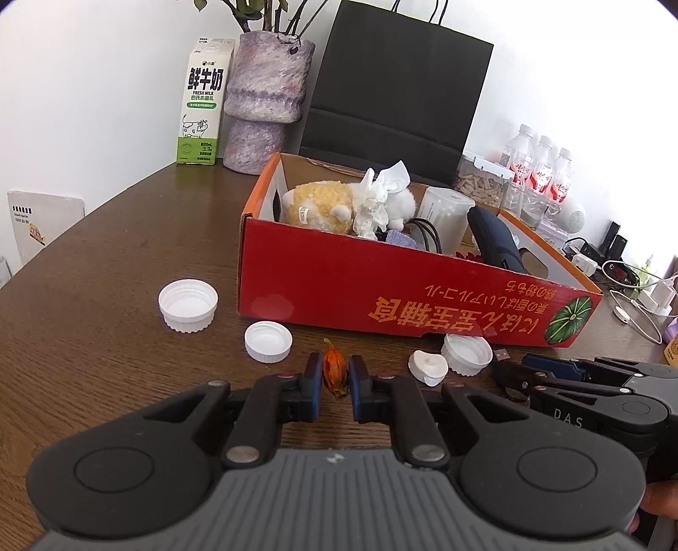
| the plush toy near (x=322, y=206) distance from viewpoint (cm) | 24 |
| point (x=313, y=327) range from camera (cm) | 22 |
| depth to the brown wooden table near (x=106, y=263) (cm) | 23 |
| point (x=248, y=94) or the small orange dried flower near (x=334, y=371) in front | small orange dried flower near (x=334, y=371) |
| distance from camera to point (x=440, y=67) (cm) | 39 |
